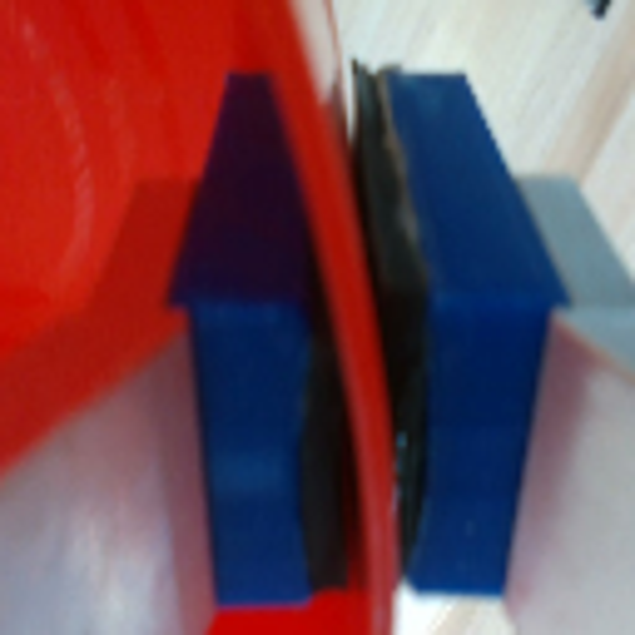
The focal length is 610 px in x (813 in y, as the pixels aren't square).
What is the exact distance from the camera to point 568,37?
38.2 centimetres

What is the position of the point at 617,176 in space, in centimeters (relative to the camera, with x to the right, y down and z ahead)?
(20.2, -7.1, 41.8)

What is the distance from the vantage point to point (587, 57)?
15.28 inches

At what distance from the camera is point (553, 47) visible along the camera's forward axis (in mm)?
383

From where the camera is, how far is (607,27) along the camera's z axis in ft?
1.256

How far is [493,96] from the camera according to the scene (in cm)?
39.0

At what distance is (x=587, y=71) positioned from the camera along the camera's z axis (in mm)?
391

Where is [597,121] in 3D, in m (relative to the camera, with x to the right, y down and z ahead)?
(0.182, -0.095, 0.403)

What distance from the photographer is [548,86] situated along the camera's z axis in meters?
0.392

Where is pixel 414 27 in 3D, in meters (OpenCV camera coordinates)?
(0.057, -0.130, 0.370)

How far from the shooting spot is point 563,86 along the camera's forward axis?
0.393m

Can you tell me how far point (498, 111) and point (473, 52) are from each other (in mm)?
34

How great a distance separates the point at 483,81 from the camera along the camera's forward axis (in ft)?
1.267
